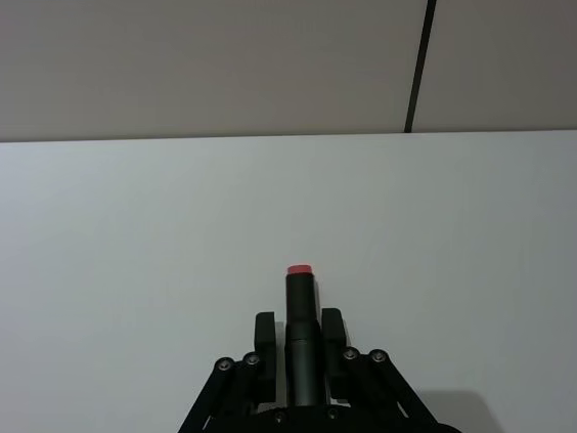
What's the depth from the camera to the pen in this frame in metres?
0.169 meters

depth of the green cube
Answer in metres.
Not in this picture

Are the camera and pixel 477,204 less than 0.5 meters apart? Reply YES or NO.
YES

